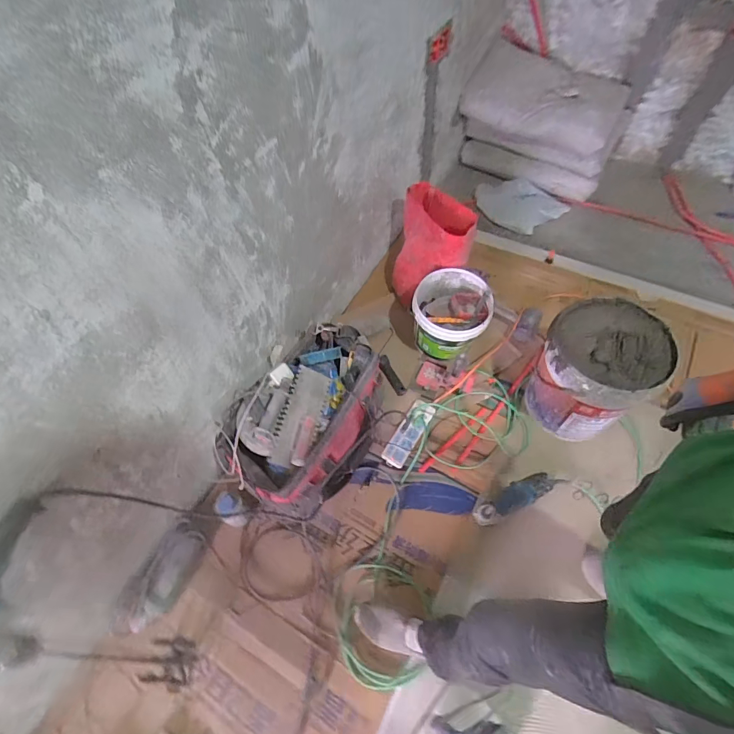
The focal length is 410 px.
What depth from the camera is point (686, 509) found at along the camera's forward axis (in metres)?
0.448

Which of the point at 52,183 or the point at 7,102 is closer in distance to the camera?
the point at 7,102

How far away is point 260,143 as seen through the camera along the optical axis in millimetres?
872

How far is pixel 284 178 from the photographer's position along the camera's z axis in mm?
1003

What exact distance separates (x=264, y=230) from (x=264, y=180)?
0.374 feet

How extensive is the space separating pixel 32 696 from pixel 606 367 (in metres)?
1.514

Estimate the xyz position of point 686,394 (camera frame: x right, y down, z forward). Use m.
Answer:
(0.451, 0.039, 0.582)

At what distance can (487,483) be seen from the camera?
1229mm

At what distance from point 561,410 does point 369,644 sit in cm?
79.8

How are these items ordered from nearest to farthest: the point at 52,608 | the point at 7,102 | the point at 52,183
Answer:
the point at 7,102 → the point at 52,183 → the point at 52,608

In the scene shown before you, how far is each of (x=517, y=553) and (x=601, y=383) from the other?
0.520m

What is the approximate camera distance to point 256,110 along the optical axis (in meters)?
0.818

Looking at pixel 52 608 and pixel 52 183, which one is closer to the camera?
pixel 52 183

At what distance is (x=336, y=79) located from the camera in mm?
989

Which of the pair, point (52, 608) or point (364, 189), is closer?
point (52, 608)

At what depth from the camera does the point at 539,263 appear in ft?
5.339

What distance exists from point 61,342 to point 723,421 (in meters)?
1.014

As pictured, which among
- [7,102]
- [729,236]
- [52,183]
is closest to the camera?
[7,102]

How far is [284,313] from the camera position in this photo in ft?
4.031

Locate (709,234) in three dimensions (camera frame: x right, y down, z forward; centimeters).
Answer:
(134.8, -52.3, 162.8)

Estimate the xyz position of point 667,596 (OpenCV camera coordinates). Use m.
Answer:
(0.299, 0.228, 0.412)

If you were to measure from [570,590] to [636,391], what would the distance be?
1.749ft

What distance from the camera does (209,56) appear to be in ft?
2.246
